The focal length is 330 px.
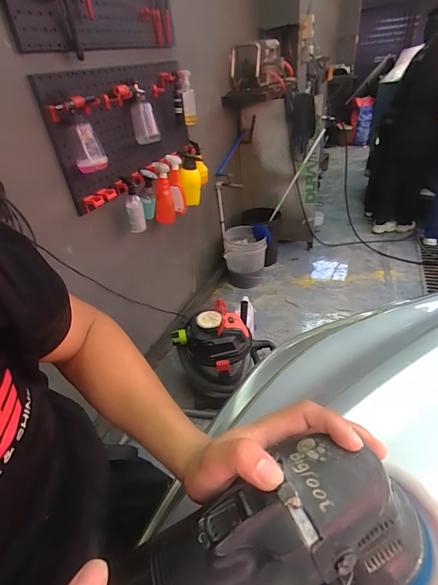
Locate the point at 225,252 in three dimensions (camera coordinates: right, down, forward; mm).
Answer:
(45, -284, 2308)

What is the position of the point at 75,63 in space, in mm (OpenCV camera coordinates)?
(-467, -746, 1060)

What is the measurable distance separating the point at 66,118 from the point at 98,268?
0.610 m

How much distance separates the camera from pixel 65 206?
123.7 cm

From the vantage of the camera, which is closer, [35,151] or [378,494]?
[378,494]

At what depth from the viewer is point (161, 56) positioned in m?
1.612

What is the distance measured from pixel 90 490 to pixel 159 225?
1319 mm

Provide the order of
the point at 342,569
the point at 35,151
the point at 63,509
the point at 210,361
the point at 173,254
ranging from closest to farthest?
the point at 342,569 < the point at 63,509 < the point at 35,151 < the point at 210,361 < the point at 173,254

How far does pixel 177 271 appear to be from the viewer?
1917mm

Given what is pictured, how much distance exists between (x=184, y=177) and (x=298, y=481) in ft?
5.355

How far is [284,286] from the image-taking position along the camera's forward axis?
91.31 inches

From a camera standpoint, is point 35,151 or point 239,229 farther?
point 239,229

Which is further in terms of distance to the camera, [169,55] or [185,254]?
[185,254]

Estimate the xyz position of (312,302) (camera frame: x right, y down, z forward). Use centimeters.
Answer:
(65.4, 6.7, 226.9)

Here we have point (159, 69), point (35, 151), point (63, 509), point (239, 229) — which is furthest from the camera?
point (239, 229)

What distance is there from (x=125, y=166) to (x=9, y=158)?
440mm

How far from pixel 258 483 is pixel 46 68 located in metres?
1.245

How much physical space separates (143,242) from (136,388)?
1.248 metres

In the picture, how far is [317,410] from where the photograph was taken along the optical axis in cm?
24.8

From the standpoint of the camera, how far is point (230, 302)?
2.233m

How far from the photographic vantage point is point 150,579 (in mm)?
209

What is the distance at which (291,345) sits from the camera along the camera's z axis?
1.927 ft

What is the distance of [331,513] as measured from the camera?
20.2 centimetres
